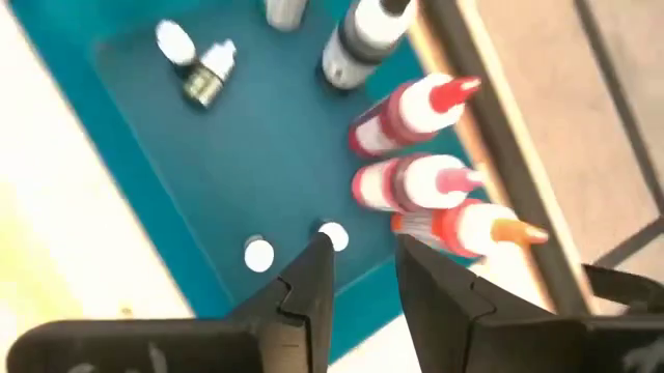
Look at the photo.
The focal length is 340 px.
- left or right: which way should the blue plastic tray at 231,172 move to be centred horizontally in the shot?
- Right
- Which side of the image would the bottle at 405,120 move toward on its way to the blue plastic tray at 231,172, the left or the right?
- Left
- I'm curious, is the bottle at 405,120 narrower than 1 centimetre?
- No
